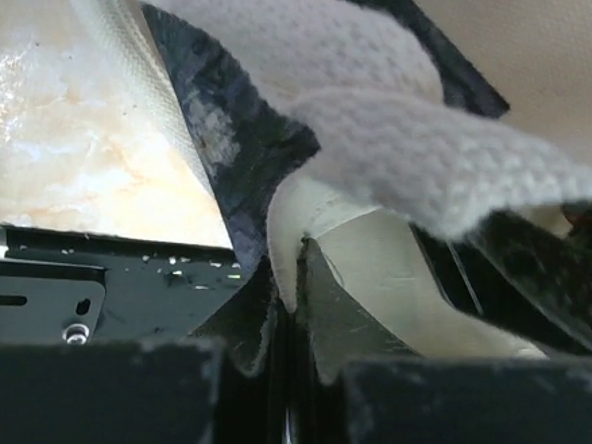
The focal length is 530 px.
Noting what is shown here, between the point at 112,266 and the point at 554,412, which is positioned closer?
the point at 554,412

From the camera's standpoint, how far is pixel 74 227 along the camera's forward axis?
25.6 cm

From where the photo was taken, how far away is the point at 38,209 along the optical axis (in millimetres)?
243

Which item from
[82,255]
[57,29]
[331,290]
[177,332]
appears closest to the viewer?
[331,290]

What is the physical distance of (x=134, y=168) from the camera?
0.251m

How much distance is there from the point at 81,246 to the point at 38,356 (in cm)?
24.6

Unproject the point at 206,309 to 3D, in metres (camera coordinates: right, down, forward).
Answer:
(-0.054, 0.053, 0.322)

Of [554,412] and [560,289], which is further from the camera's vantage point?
[560,289]

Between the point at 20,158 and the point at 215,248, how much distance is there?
11.3 centimetres

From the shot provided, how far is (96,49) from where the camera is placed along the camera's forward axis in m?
0.213

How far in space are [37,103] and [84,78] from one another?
2.2 centimetres

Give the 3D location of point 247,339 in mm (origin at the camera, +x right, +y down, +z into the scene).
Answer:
(-8, 18, 84)

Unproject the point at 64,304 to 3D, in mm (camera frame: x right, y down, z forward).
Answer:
(-118, 42, 269)

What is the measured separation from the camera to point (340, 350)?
0.078 m

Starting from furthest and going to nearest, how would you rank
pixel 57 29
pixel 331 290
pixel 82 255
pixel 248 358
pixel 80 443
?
pixel 82 255
pixel 57 29
pixel 331 290
pixel 248 358
pixel 80 443

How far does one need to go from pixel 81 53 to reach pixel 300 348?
180mm

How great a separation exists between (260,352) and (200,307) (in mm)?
250

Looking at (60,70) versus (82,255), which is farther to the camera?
(82,255)

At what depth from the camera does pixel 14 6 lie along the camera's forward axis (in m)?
0.192

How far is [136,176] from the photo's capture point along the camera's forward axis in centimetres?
25.4

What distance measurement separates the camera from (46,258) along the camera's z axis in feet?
0.845

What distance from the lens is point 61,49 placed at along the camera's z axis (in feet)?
0.680
